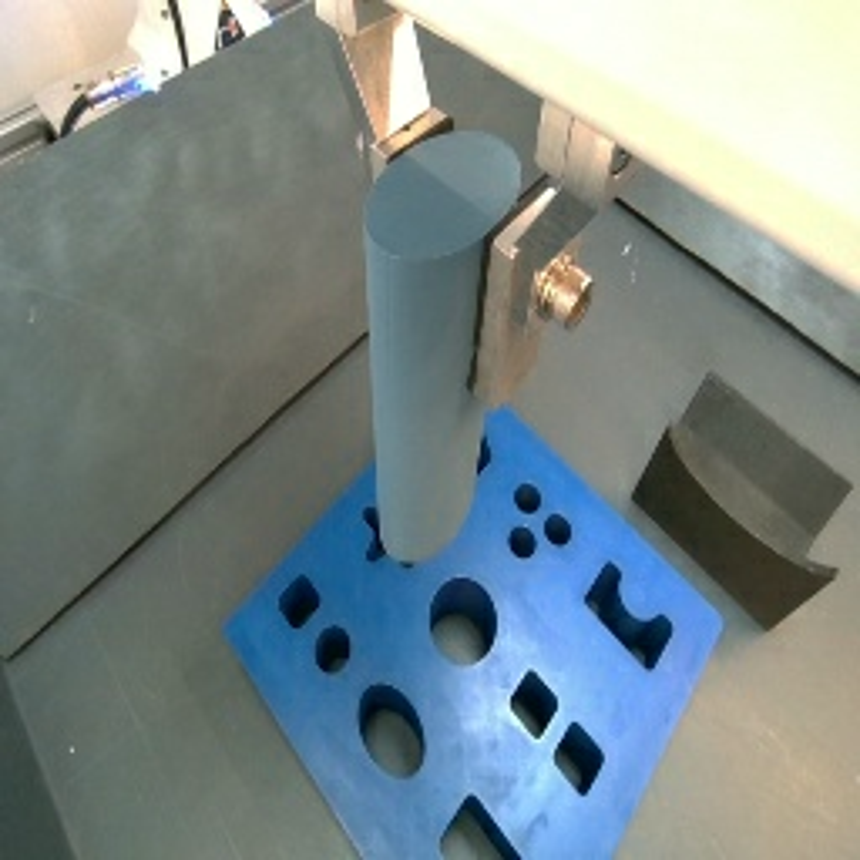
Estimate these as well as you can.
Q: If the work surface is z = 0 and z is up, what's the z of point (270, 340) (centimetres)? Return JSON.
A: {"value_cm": 3.6}
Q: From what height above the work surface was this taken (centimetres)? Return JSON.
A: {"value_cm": 37.6}
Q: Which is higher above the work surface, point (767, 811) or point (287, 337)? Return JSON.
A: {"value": "point (287, 337)"}
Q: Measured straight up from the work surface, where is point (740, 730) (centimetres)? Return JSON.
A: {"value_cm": 0.0}
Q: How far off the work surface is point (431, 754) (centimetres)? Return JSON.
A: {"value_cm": 4.9}
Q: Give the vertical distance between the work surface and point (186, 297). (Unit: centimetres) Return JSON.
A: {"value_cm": 7.9}
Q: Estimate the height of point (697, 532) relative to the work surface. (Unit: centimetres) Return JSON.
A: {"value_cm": 2.5}
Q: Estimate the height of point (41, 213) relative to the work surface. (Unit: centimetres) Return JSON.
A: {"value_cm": 13.6}
